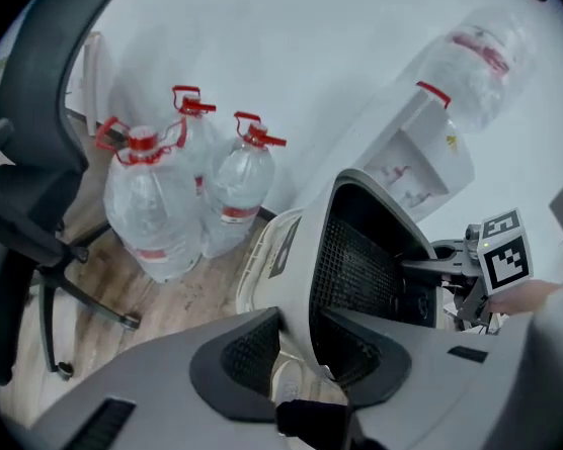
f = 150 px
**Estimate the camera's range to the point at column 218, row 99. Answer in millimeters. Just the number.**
517

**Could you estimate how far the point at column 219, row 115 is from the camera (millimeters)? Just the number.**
566

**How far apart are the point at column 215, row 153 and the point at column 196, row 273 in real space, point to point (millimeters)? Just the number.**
482

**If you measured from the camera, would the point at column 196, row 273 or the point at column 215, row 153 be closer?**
point at column 215, row 153

